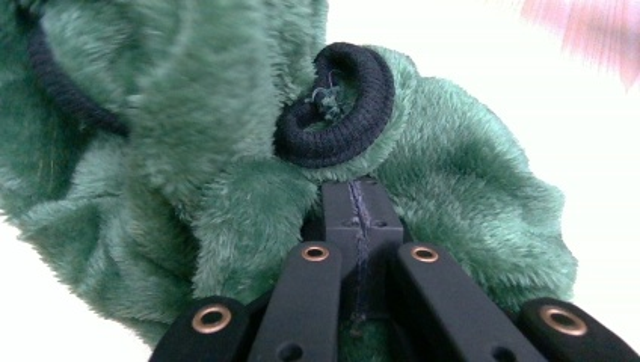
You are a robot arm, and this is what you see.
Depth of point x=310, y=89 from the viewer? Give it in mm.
Around 99mm
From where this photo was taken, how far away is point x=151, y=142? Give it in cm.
Around 7.7cm
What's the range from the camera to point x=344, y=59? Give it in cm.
Around 9.9cm
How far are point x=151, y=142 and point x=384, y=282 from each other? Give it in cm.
Around 6.5cm
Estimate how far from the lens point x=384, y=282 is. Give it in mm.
Around 80mm
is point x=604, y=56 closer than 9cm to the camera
No
